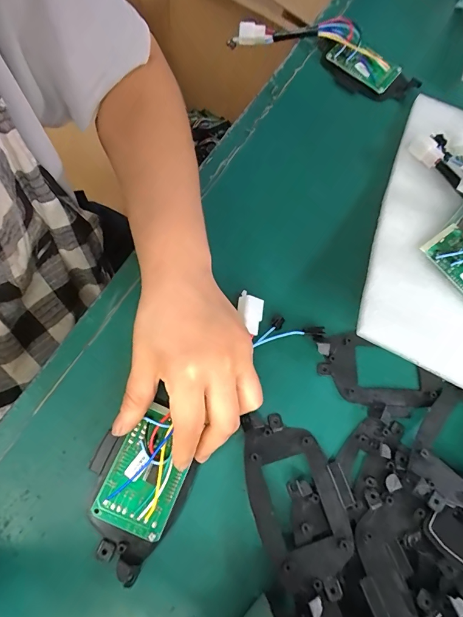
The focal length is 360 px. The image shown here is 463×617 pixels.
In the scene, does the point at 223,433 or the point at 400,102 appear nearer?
the point at 223,433

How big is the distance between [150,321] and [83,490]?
128 mm

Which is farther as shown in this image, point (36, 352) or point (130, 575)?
point (36, 352)

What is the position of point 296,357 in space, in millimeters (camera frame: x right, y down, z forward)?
(54, 41, 297)

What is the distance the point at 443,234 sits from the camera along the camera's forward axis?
314 mm

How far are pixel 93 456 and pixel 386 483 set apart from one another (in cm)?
21.3

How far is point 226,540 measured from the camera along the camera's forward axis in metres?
0.244

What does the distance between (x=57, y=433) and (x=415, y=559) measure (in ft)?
0.866

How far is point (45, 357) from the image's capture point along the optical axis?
14.65 inches

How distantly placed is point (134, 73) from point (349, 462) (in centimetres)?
35.2

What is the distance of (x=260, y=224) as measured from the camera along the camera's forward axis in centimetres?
59.5

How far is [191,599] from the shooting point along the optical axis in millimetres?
235

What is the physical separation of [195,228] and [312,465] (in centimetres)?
19.7

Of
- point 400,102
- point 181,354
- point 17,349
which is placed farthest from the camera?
point 400,102

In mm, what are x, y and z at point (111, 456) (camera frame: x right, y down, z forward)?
(-85, 105, 253)

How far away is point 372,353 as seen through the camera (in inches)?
11.85

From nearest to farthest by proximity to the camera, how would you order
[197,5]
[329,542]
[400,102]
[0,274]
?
[329,542] → [0,274] → [400,102] → [197,5]

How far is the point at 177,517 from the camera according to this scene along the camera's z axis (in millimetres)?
250

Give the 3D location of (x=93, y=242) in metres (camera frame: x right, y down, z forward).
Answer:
(-0.145, -0.070, 0.376)

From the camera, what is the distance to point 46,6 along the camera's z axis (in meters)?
0.219

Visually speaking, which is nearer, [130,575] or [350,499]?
[130,575]

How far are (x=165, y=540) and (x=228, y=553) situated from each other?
0.044 meters

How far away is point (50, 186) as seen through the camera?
0.297 meters
